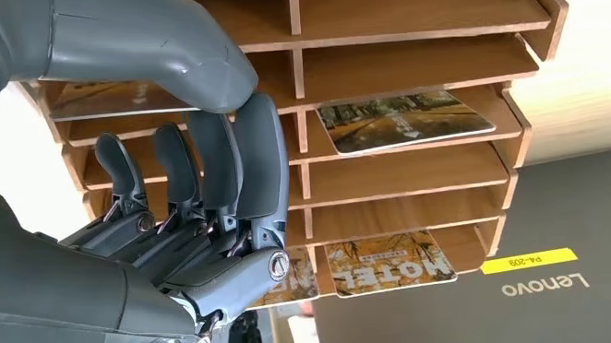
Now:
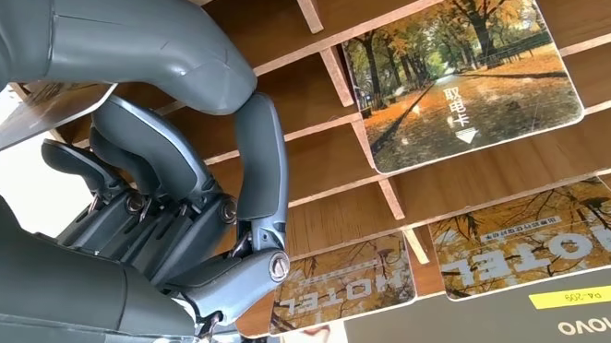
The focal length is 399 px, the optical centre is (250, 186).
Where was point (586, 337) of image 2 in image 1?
[525, 297]
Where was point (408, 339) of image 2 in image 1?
[369, 307]
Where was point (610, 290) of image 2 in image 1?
[549, 255]
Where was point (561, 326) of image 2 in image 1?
[504, 289]
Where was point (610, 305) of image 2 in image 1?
[547, 268]
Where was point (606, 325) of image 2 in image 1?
[544, 285]
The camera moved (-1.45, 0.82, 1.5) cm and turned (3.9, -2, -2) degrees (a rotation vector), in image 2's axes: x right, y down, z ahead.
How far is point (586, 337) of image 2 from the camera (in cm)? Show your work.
In image 1: (525, 297)
Lens distortion: small
Corrected for the turn = (525, 297) rotated by (-3.9, 2, 2) degrees = (548, 340)
Shift in x = 548 − 586 = -38 px
Pixels from centre = 548 − 250 = 298 px
Depth = (focal length × move right − pixels from centre × move ahead) / shift = (399 × (-1.45) − 298 × 1.5) / (-38) = (-578.55 − 447) / (-38) = -1025.55 / (-38) = 27.0 cm
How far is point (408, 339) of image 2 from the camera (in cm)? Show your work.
In image 1: (369, 307)
Lens distortion: small
Corrected for the turn = (369, 307) rotated by (-3.9, 2, 2) degrees = (382, 343)
Shift in x = 382 − 408 = -26 px
Pixels from centre = 382 − 250 = 132 px
Depth = (focal length × move right − pixels from centre × move ahead) / shift = (399 × (-1.45) − 132 × 1.5) / (-26) = (-578.55 − 198) / (-26) = -776.55 / (-26) = 29.9 cm
